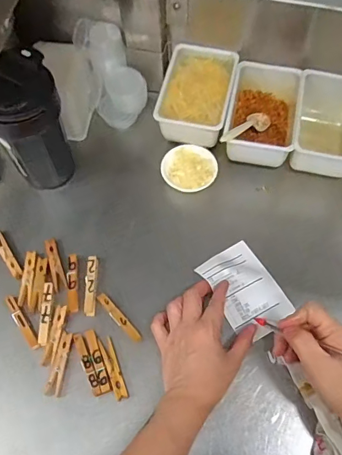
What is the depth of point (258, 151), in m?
0.527
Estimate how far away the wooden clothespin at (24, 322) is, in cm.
48.3
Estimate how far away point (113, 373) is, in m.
0.461
